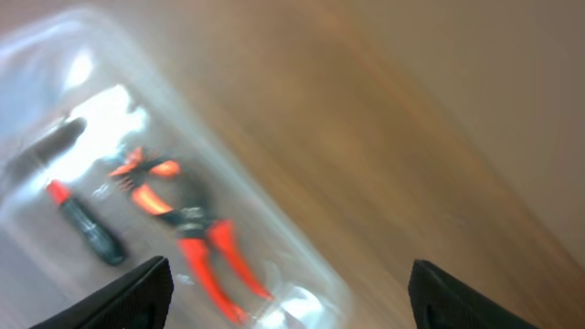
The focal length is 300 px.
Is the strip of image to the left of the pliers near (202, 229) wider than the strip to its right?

No.

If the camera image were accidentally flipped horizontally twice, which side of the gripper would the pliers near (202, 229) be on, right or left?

Left.

